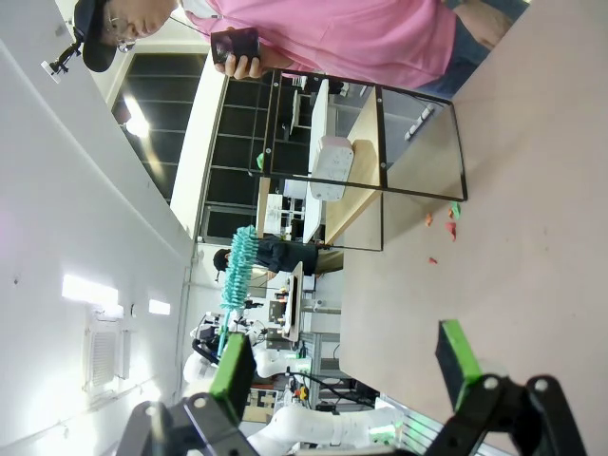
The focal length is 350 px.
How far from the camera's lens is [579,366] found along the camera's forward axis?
0.804ft

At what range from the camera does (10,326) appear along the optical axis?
1441 mm

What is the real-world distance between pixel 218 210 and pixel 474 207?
4920 mm

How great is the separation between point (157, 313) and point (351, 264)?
12.178ft

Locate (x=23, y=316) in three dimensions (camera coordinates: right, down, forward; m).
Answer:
(-1.642, 0.469, 1.573)

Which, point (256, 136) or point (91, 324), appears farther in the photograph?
point (256, 136)

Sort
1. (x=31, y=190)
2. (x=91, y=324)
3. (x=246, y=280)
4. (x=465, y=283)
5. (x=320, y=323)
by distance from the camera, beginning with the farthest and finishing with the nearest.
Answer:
(x=320, y=323), (x=91, y=324), (x=31, y=190), (x=246, y=280), (x=465, y=283)

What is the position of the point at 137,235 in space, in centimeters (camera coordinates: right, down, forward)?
(-170.8, -3.6, 343.2)

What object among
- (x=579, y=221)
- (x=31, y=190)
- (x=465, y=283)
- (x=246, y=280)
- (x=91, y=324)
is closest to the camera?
(x=579, y=221)

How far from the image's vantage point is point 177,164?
5.297 meters

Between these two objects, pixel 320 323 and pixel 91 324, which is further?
pixel 320 323

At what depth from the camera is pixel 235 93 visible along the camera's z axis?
209.64 inches

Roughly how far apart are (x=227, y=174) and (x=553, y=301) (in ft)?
17.049

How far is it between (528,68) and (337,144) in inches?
14.66

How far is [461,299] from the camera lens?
0.496m

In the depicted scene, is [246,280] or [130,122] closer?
[246,280]

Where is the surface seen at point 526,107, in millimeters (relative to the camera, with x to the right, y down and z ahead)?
(302, -172, 363)

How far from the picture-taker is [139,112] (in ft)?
17.780

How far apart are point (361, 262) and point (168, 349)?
4.404 meters

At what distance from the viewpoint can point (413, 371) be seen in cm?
61.8

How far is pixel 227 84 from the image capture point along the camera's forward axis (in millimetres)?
5337

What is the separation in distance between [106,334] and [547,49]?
3394mm

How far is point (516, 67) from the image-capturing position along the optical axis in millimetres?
379
